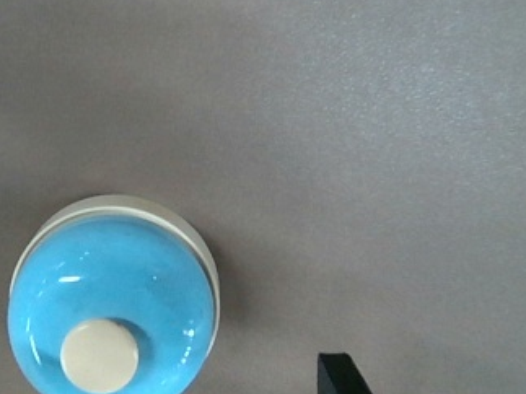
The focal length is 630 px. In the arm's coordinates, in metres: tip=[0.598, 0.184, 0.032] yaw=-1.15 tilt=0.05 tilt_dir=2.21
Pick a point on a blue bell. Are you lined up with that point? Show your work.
Blue bell: pixel (114, 306)
Spot straight below the gripper: (131, 366)
Error right in the image ≈ -0.004 m
Error up in the image ≈ 0.018 m
Image right, in the arm's axes = (cos(yaw), sin(yaw)) = (cos(-1.15), sin(-1.15)) = (0.408, -0.913)
Image up, in the arm's axes = (-sin(yaw), cos(yaw)) = (0.913, 0.408)
Move = error right × image right + error up × image up = -0.004 × (0.408, -0.913) + 0.018 × (0.913, 0.408) = (0.015, 0.011) m
New position = tip + move = (0.598, 0.184) + (0.015, 0.011) = (0.613, 0.195) m
Length of the move = √(0.015² + 0.011²) = 0.019 m
Lined up (within 0.02 m)? 0.019 < 0.02, so yes
